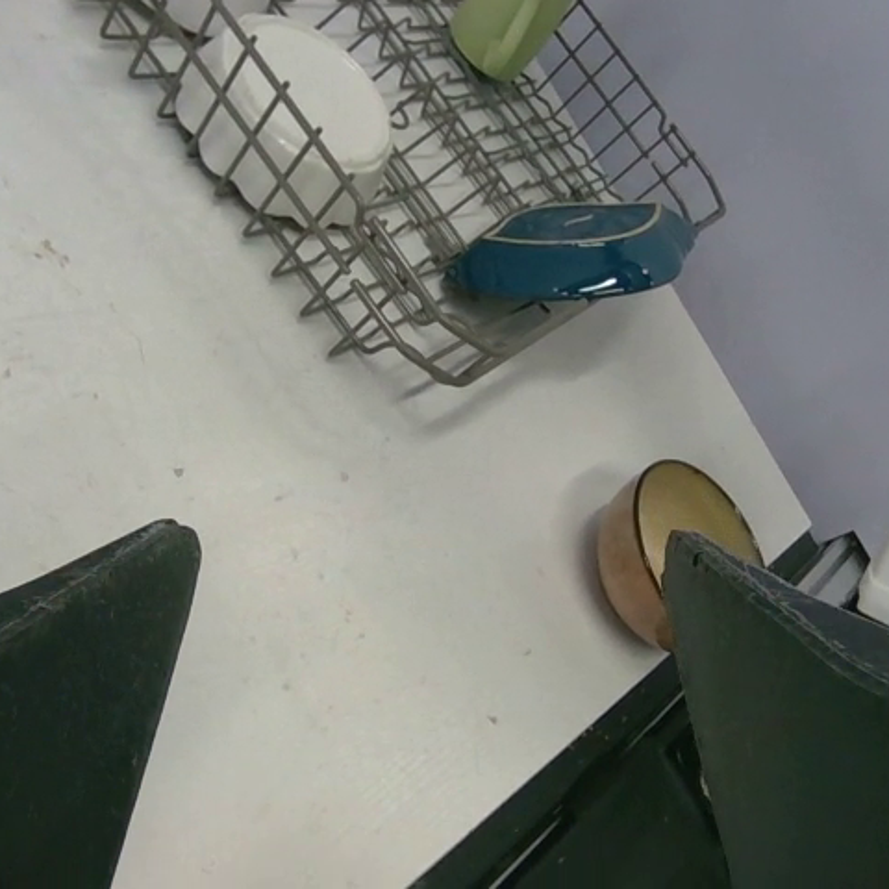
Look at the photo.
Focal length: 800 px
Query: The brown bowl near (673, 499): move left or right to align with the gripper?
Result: Left.
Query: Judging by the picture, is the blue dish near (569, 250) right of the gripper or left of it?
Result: Right.
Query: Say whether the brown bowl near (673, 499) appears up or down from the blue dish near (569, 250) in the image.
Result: Down.
